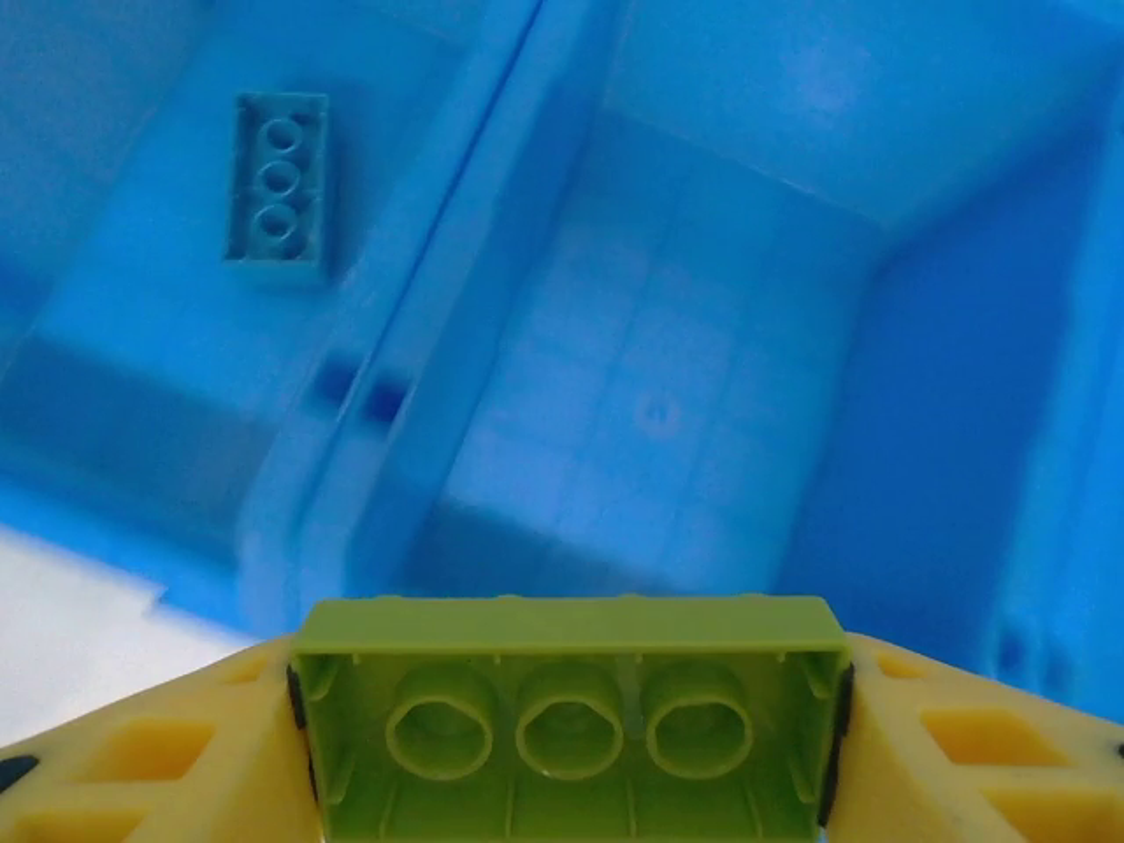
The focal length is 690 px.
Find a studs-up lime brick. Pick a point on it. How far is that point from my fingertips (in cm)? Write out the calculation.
Where the fingertips would meet: pixel (574, 677), depth ≈ 9.4 cm
Studs-up lime brick: pixel (504, 719), depth ≈ 8.0 cm
Ahead = object depth - fingertip depth = 8.0 - 9.4 = -1.4 cm
Right of the fingertips ≈ -0.8 cm
Down from the fingertips ≈ 0.0 cm
Total distance = √(ahead² + right² + down²) = √((-1.4)² + (-0.8)² + 0.0²) = 1.6 cm
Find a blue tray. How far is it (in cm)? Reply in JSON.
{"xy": [759, 317], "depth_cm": 26.7}
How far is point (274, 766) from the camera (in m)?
0.072
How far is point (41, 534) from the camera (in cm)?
17.9
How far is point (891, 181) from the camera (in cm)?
26.1
